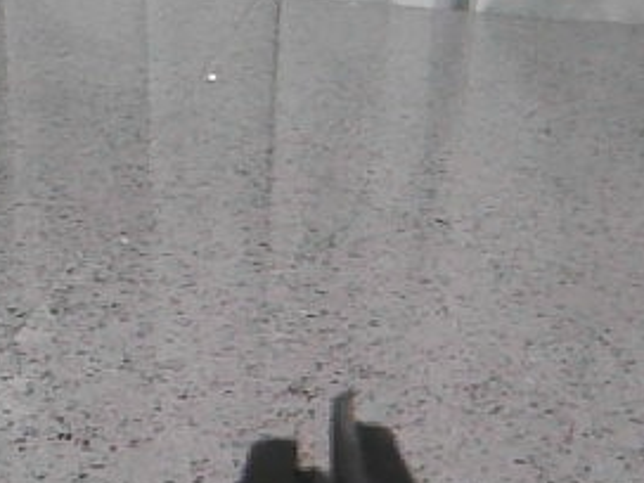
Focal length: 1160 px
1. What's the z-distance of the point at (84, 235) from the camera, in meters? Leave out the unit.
0.402
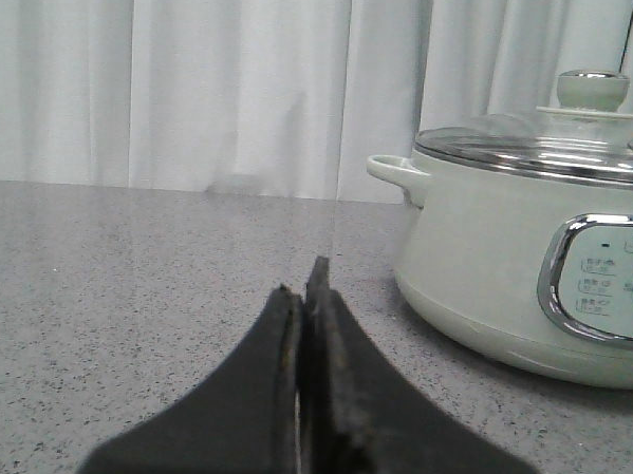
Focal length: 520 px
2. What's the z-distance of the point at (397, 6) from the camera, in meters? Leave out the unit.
0.717
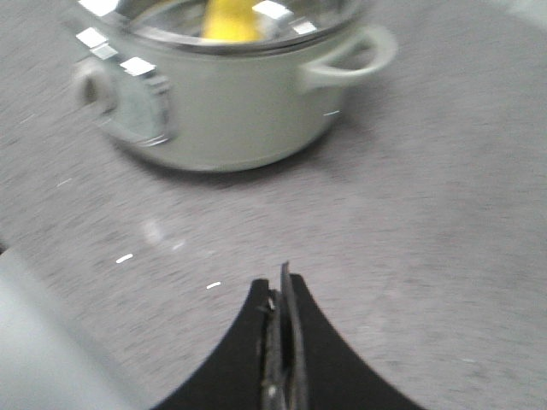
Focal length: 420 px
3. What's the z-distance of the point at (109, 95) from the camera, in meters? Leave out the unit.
0.302
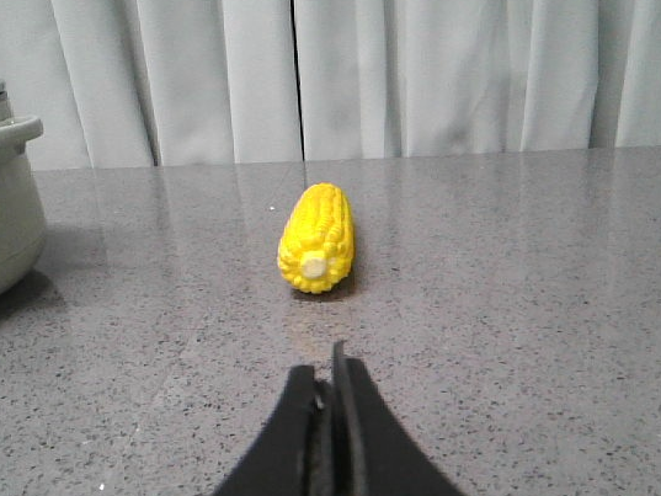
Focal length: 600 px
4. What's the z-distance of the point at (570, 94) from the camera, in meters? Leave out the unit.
0.718
